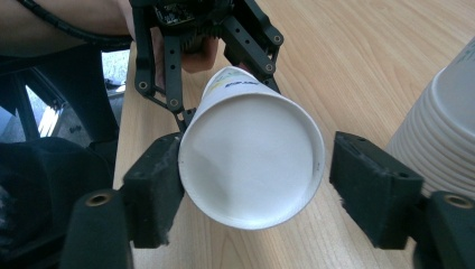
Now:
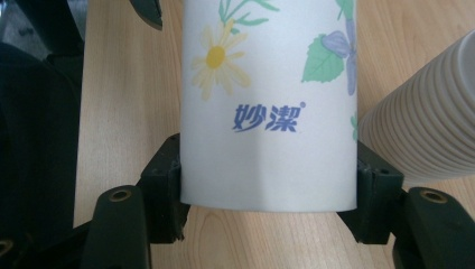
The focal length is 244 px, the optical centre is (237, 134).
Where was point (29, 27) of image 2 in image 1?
[78, 124]
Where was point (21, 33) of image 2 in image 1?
[72, 130]
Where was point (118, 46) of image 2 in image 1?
[146, 126]
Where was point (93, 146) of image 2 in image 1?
hidden
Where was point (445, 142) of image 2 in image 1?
[452, 172]
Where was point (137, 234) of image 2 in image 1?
on the gripper
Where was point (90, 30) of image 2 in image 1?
[124, 117]
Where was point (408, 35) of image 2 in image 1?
[403, 83]
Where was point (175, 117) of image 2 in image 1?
hidden
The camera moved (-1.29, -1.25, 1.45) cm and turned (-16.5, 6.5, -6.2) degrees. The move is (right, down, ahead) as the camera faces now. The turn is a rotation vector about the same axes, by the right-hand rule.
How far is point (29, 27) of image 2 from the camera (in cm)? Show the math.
In image 1: (78, 124)
Lens distortion: small
Corrected for the turn = (78, 124) rotated by (16.5, -6.5, 6.2) degrees = (28, 24)
Disparity in y = 24 − 27 = -3 px, too small to triangulate
Depth by eye ≈ 103.3 cm
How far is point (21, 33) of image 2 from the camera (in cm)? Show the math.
In image 1: (72, 130)
Lens distortion: small
Corrected for the turn = (72, 130) rotated by (16.5, -6.5, 6.2) degrees = (21, 31)
Disparity in y = 31 − 33 = -2 px, too small to triangulate
Depth by eye ≈ 102.3 cm
